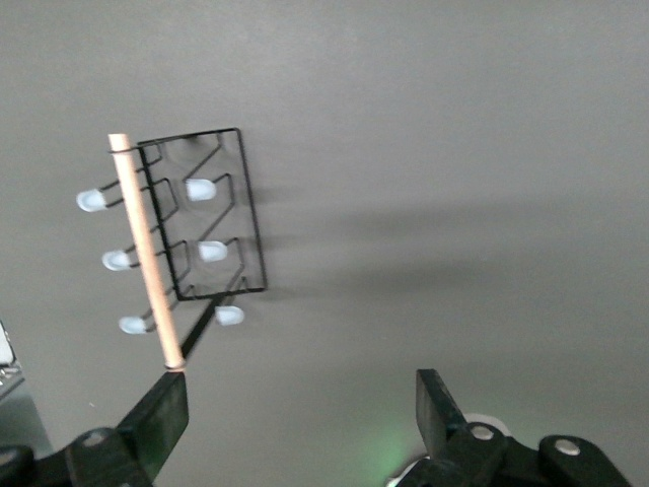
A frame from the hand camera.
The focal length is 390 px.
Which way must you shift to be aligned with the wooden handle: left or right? left
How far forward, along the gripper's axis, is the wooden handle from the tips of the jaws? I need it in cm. 19.0 cm
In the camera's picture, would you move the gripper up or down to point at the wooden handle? up
